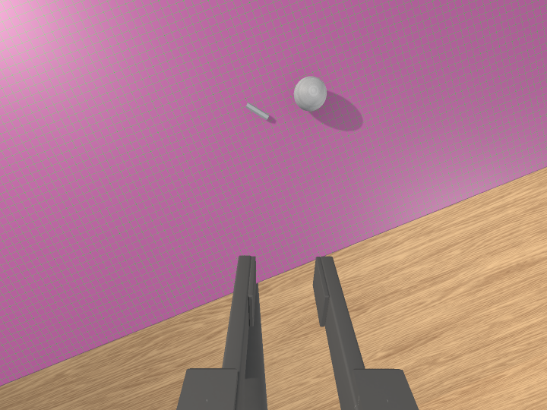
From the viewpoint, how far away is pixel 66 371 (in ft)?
3.832

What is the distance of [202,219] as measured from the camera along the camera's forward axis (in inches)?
15.34

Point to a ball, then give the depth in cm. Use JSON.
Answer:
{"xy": [310, 93], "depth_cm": 33.6}

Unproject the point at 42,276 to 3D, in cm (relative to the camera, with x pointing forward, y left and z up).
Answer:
(38.4, 30.5, -9.5)

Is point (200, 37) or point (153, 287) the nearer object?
point (200, 37)

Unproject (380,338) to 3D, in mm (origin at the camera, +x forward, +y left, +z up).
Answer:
(1264, -463, -578)

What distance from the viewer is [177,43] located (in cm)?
35.2

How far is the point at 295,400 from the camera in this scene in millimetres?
1280

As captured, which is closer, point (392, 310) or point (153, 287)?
point (153, 287)

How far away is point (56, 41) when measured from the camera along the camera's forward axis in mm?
340

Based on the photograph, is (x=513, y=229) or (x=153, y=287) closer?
(x=153, y=287)

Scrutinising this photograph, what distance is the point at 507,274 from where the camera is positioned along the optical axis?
4.148 ft

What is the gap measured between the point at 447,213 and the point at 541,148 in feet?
2.804

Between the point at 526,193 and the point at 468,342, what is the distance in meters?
0.693

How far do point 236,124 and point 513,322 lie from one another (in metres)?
1.591

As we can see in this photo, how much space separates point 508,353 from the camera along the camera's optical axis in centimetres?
133.4

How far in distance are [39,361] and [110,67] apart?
0.406 metres

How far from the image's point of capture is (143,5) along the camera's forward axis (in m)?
0.342
